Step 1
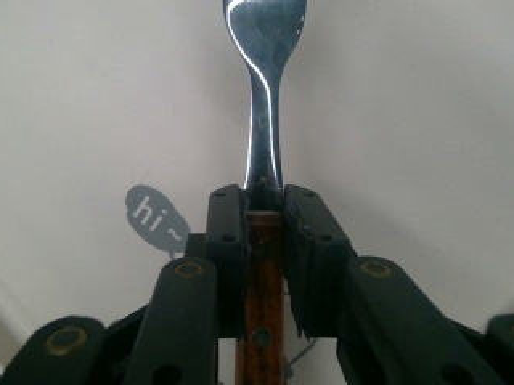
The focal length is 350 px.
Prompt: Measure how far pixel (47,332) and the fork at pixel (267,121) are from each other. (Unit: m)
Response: 0.069

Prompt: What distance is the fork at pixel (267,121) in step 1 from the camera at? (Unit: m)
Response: 0.095

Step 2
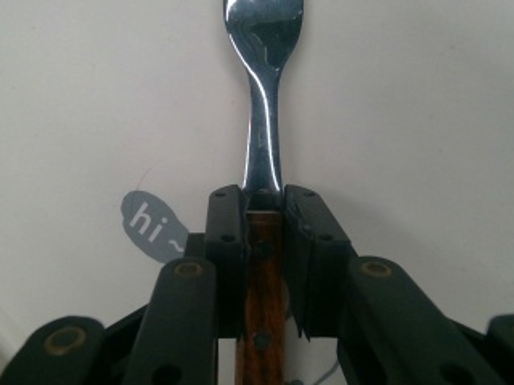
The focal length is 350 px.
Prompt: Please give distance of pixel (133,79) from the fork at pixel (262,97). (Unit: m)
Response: 0.050

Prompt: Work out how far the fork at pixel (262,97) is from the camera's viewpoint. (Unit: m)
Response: 0.098

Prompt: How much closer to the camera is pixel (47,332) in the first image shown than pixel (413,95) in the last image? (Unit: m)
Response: 0.052

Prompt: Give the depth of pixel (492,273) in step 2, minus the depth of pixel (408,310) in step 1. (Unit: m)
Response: 0.047

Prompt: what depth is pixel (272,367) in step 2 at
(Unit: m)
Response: 0.092

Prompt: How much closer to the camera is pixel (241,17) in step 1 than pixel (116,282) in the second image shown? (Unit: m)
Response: 0.035

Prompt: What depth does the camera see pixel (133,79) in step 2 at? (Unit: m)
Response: 0.118

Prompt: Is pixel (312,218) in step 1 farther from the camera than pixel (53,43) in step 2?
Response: no

